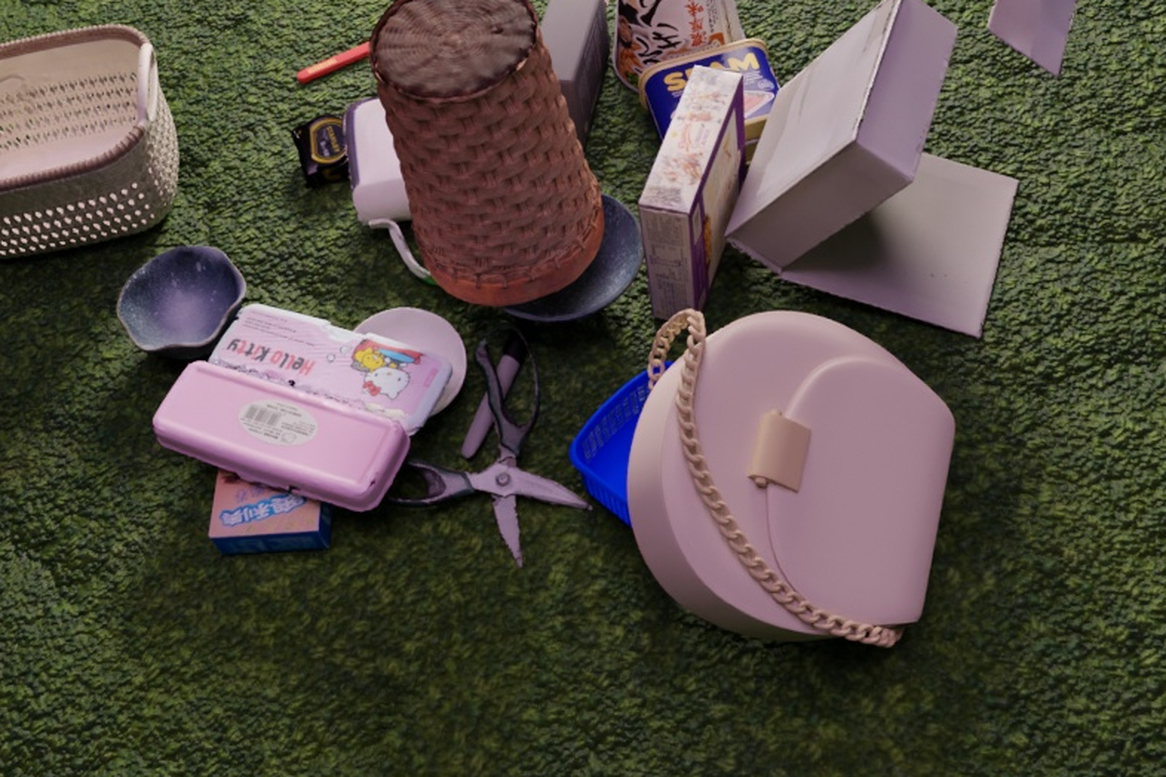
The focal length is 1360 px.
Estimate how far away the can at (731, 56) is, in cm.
117.2
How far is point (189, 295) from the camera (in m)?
1.12
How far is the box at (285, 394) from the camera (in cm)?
104.9
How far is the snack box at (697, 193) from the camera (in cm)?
106.5
